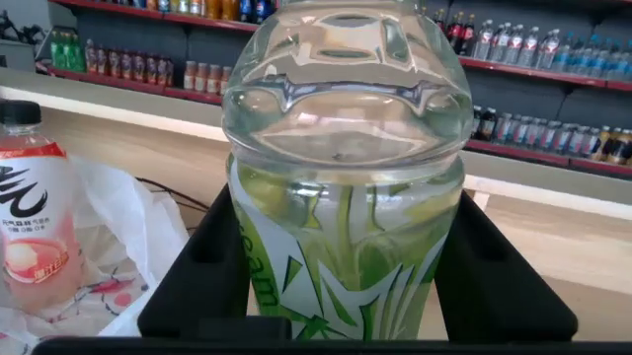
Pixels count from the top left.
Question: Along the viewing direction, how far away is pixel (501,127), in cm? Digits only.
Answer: 161.4

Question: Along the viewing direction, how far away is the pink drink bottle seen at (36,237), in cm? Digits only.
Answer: 30.8

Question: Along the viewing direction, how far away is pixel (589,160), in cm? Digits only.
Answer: 150.5

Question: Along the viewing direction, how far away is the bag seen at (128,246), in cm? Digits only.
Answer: 37.8

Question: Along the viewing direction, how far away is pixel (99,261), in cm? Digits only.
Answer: 38.6

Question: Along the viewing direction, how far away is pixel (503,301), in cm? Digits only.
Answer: 6.7

